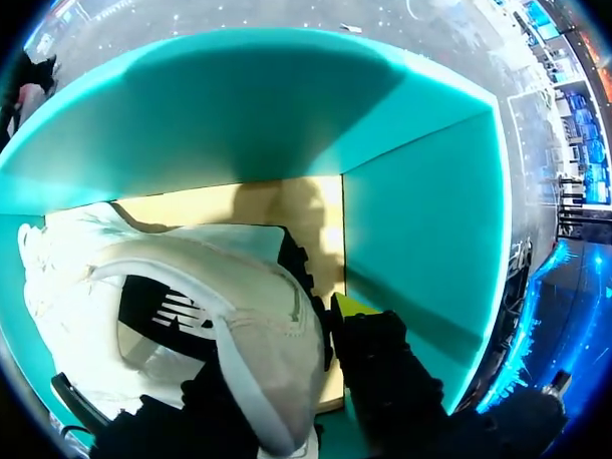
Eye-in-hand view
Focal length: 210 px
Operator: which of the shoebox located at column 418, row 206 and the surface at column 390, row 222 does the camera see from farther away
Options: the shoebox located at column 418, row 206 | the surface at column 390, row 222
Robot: the surface at column 390, row 222
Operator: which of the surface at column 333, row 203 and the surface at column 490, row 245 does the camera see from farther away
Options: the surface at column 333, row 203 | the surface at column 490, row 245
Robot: the surface at column 333, row 203
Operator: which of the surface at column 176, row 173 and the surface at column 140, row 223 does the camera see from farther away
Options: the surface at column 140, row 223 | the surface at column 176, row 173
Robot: the surface at column 140, row 223
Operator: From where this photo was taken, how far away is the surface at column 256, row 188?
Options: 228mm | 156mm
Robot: 156mm
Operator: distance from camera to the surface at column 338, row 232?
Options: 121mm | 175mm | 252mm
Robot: 175mm
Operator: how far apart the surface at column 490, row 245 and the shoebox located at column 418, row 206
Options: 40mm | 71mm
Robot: 40mm
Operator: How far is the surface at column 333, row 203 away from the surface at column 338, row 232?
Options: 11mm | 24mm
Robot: 24mm
